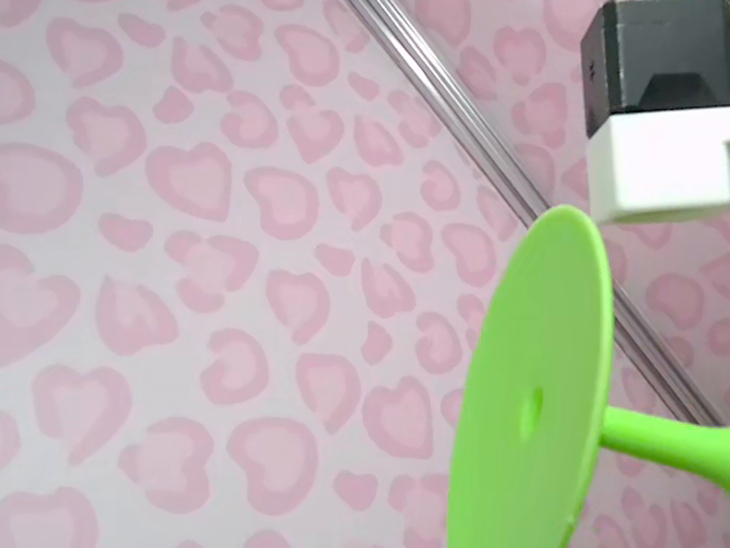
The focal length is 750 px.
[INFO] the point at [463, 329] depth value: 75.8 cm
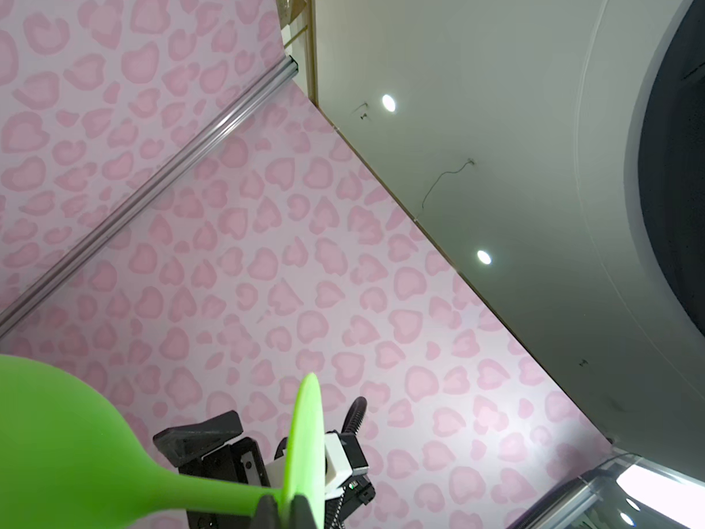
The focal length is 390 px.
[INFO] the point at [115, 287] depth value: 81.7 cm
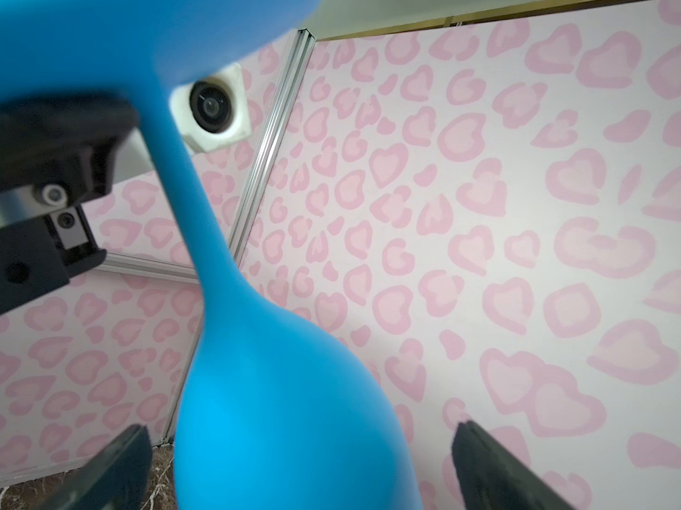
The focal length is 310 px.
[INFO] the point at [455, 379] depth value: 44.1 cm
